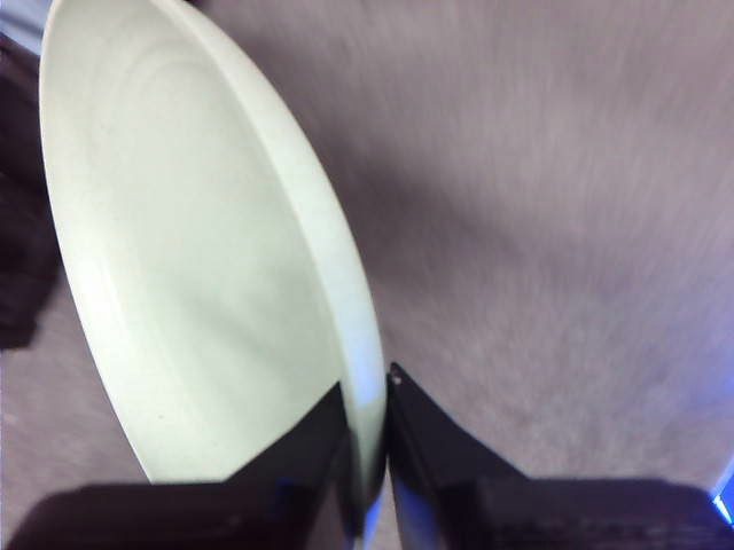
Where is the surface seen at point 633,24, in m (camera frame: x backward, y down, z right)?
(-0.255, -0.123, 0.126)

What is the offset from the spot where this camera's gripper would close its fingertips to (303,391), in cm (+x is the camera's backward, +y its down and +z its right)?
(-3.5, 0.6, -2.3)

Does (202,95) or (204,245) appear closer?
(202,95)

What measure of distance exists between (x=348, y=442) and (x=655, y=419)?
20.0cm

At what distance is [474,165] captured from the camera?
274 mm

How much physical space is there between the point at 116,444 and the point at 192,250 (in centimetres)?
22.8

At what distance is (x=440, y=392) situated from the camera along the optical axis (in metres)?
0.273

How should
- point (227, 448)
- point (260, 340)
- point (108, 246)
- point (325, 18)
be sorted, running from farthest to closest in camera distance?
point (325, 18)
point (108, 246)
point (227, 448)
point (260, 340)

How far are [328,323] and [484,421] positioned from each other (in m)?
0.193

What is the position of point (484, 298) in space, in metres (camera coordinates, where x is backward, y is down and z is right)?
(-0.268, 0.012, 0.056)

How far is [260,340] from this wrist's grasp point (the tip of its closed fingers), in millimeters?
63

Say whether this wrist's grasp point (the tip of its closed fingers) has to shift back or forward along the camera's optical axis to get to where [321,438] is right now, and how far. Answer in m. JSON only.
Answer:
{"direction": "back", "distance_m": 0.031}

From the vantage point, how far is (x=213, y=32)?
0.334 ft

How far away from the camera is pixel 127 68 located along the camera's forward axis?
163mm

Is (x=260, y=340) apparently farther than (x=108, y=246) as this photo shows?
No

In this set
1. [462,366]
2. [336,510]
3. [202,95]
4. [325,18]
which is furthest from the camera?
[325,18]

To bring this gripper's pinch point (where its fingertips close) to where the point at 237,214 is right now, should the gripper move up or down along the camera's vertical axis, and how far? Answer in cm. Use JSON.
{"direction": "up", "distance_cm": 4.8}

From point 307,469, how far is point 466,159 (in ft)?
0.728

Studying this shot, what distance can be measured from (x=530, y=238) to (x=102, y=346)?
0.206 metres

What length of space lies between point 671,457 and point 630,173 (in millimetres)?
132

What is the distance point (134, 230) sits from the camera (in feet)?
0.685

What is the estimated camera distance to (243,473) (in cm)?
8.0

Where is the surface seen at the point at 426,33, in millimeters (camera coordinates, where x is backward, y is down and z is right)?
(-286, -133, 28)

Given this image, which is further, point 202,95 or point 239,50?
point 202,95

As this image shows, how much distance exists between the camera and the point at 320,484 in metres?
0.077

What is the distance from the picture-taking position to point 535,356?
0.257 metres

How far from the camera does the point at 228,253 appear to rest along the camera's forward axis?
6.66 inches
